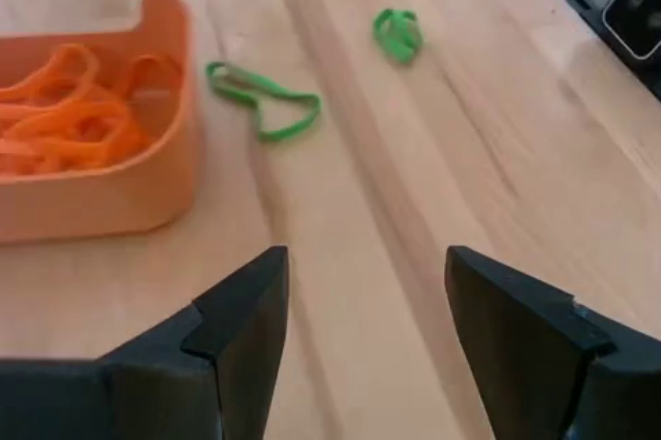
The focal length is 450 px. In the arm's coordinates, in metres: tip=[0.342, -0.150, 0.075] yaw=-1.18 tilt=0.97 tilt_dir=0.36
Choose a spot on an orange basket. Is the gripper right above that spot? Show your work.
Orange basket: at (126, 197)
Going straight down, the gripper lands at: (345, 362)
Offset right in the image ≈ -0.083 m
Offset up in the image ≈ 0.046 m
Image right, in the arm's axes = (cos(yaw), sin(yaw)) = (cos(-1.18), sin(-1.18)) = (0.381, -0.925)
Image up, in the arm's axes = (-sin(yaw), cos(yaw)) = (0.925, 0.381)
Move = offset right × image right + offset up × image up = -0.083 × (0.381, -0.925) + 0.046 × (0.925, 0.381) = (0.011, 0.094) m
New position = tip + move = (0.342, -0.150) + (0.011, 0.094) = (0.353, -0.056) m
Distance to move = √(0.011² + 0.094²) = 0.095 m
Lined up (within 0.02 m)? 0.095 ≥ 0.02, so no
